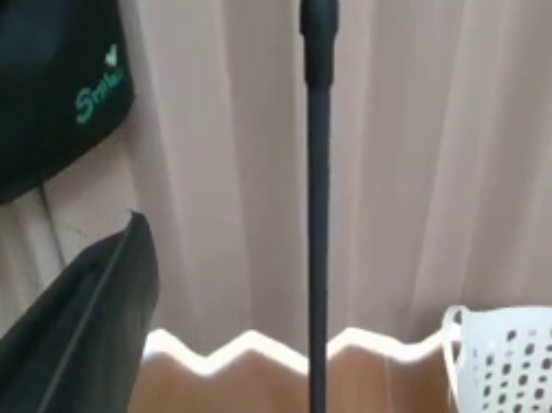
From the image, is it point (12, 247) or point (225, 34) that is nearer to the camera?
point (225, 34)

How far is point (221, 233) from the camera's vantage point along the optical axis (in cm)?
127.9

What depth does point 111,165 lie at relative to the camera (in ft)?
3.952

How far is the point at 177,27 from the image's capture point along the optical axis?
106.4 centimetres

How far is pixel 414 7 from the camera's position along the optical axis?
1.036m

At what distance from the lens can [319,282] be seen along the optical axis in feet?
2.619

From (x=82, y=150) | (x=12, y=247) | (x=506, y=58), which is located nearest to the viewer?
(x=82, y=150)

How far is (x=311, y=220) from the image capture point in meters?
0.753

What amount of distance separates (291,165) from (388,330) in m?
0.431

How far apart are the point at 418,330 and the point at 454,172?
14.15 inches

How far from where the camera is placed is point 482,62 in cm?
105.9

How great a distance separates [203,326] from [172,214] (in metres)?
0.260

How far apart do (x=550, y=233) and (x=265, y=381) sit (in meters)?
0.600

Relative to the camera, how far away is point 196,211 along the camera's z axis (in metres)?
1.221

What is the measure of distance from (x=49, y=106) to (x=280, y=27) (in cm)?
38.0

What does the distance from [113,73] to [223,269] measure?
542 mm

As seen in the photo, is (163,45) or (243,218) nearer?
(163,45)

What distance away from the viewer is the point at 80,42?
0.792 m

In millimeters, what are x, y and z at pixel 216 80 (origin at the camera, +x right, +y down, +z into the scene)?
(-86, -191, 1139)

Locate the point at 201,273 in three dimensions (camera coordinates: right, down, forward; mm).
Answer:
(-128, 122, 1288)

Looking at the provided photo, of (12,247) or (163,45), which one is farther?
(12,247)

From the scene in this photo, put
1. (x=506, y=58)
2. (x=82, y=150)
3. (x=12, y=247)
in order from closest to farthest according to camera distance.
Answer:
1. (x=82, y=150)
2. (x=506, y=58)
3. (x=12, y=247)

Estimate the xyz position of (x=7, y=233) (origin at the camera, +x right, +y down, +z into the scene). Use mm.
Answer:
(-451, 51, 1278)
